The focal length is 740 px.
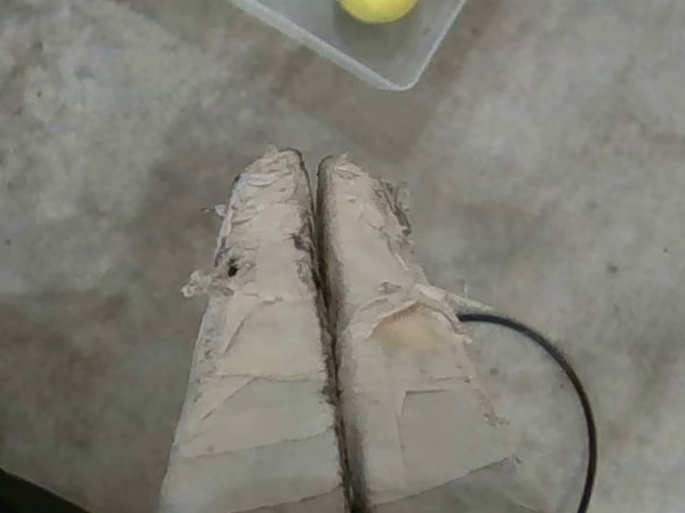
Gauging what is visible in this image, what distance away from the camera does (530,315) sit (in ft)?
1.918

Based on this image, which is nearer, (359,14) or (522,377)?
(359,14)

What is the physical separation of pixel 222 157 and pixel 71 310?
0.169 m

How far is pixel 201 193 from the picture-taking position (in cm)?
56.1

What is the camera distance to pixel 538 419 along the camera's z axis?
1.938 ft

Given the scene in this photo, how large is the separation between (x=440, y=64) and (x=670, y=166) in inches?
7.48

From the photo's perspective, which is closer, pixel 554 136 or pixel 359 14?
pixel 359 14

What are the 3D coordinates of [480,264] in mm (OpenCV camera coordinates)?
(103, 6, 579)

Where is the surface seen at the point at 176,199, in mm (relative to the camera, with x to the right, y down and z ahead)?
(-130, -44, 559)

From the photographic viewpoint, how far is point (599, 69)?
1.895ft

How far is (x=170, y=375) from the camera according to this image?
567 mm

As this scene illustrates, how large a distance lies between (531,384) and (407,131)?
0.706 feet

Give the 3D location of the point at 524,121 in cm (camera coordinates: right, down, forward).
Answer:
(13.6, -10.3, 57.5)

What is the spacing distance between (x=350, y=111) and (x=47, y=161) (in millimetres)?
240

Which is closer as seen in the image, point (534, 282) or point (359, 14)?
point (359, 14)

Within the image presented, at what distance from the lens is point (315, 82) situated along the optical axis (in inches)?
22.13

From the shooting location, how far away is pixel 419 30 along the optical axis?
1.817ft

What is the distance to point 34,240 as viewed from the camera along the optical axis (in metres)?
0.553

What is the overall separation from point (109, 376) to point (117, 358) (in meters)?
0.016

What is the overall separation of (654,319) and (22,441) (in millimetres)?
500

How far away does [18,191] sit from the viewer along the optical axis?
0.550 m
